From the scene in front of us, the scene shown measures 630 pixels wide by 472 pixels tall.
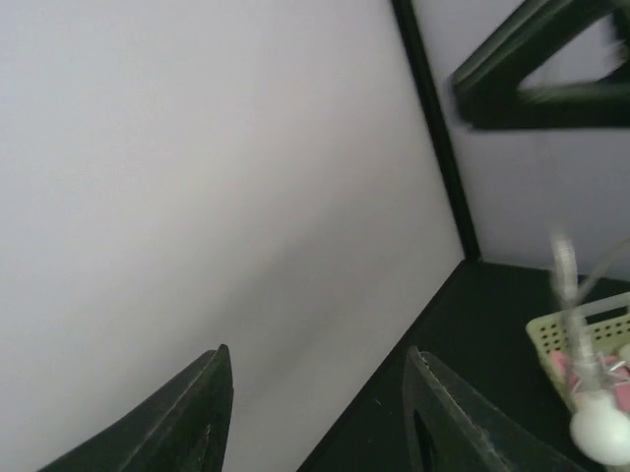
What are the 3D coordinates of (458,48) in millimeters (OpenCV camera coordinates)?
(255, -340, 687)

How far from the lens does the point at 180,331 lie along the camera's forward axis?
1.606ft

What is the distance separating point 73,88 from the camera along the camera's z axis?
0.390 metres

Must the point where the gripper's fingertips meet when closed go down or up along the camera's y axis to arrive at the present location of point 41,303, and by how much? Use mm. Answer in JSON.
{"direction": "down", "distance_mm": 34}

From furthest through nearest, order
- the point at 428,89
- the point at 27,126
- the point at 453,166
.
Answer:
1. the point at 453,166
2. the point at 428,89
3. the point at 27,126

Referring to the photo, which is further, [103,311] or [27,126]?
[103,311]

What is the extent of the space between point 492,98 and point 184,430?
107 mm

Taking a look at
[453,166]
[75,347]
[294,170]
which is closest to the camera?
[75,347]

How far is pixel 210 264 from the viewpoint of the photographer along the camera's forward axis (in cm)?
50.8

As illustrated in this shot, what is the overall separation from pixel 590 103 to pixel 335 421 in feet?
2.261

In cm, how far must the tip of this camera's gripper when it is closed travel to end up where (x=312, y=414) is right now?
61.7

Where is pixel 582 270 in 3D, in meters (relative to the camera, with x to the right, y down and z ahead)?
(0.537, 0.066, 0.771)

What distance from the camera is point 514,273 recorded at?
798 millimetres

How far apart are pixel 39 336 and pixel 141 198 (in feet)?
0.580

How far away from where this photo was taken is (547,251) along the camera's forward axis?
80.2 centimetres

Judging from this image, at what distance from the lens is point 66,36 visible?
0.382m

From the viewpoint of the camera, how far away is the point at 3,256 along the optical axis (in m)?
0.368

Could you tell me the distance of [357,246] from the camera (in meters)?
0.687

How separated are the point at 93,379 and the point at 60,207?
193mm

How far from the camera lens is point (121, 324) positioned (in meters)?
0.443

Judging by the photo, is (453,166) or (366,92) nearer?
(366,92)

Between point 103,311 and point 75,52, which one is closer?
point 75,52

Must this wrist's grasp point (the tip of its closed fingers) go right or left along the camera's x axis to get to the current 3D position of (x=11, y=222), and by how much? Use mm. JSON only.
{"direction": "left", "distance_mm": 295}

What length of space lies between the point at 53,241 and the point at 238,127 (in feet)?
0.841

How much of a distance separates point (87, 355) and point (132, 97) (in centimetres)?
29.0

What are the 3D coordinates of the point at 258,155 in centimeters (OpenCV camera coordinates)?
(-8.0, -11.5, 53.9)

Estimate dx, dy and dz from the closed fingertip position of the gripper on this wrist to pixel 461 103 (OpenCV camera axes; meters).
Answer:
(0.040, -0.070, 0.011)
